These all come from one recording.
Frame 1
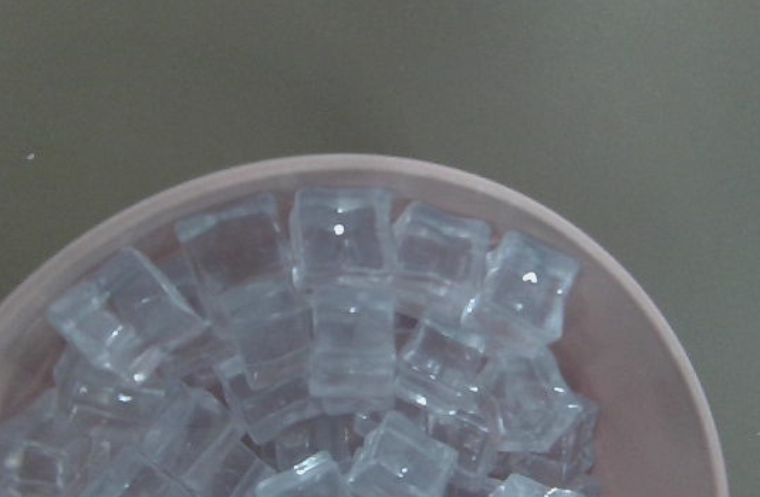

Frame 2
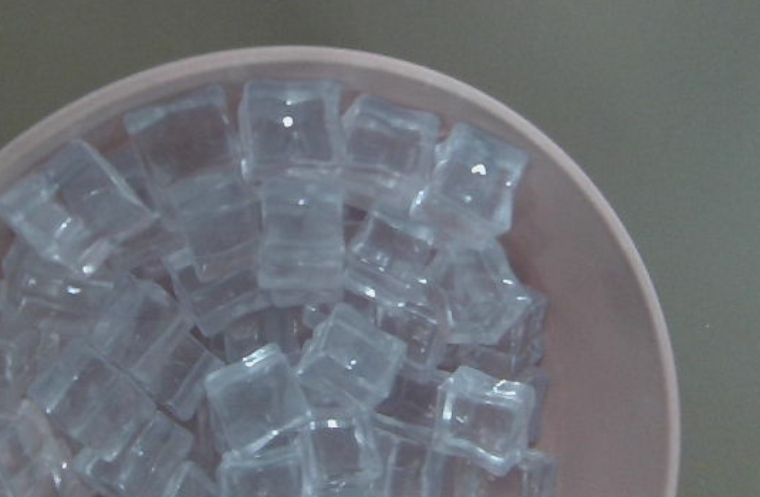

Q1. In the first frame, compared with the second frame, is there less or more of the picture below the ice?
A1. Less

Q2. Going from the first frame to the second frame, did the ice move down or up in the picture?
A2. Up

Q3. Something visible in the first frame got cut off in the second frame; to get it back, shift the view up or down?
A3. Up

